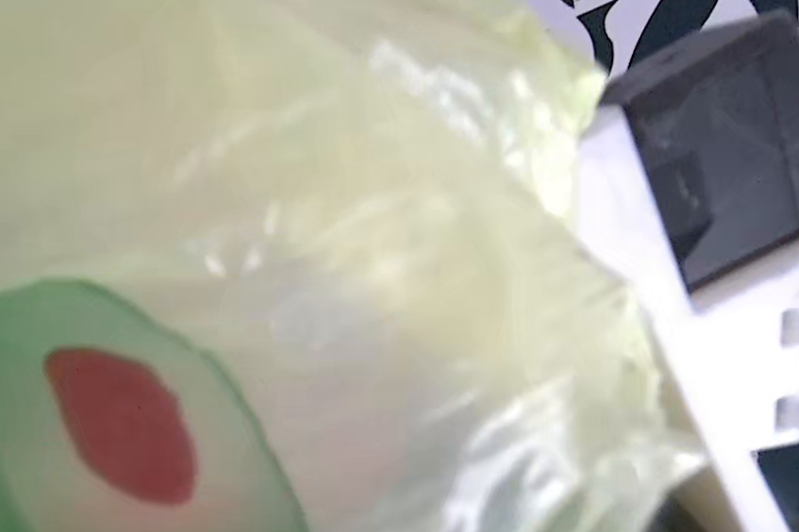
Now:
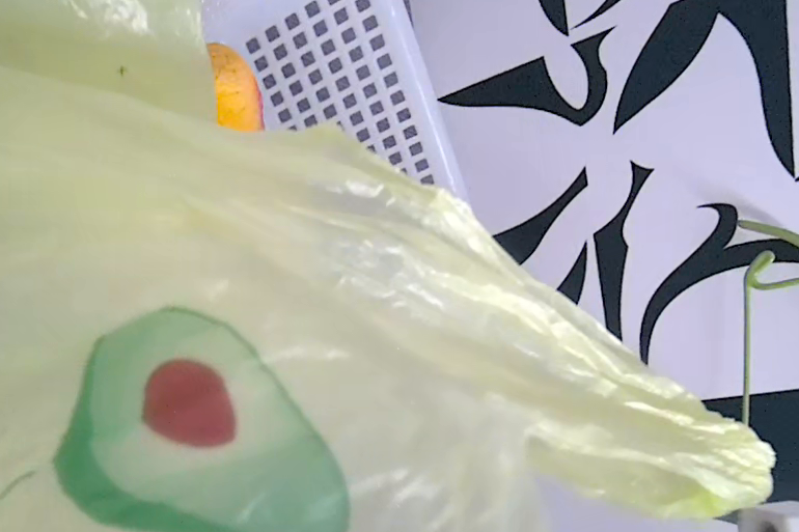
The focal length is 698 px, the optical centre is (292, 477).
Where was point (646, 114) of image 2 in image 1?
hidden
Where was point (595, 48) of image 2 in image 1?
[601, 19]
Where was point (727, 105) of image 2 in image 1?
hidden
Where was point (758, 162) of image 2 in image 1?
hidden
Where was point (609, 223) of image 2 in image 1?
hidden
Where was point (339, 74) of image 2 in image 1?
hidden
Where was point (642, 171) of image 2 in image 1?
hidden
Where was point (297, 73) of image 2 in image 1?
hidden
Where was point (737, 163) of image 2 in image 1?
hidden
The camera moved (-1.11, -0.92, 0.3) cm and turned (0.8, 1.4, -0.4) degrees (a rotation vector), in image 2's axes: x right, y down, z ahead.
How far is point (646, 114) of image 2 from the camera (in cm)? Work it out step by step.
In image 1: hidden, so can't triangulate
Depth by eye ≈ 63.0 cm
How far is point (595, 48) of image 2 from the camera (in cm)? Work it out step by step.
In image 1: (601, 19)
Lens distortion: small, but non-square pixels can throw off triangulation
Depth by eye ≈ 64.0 cm
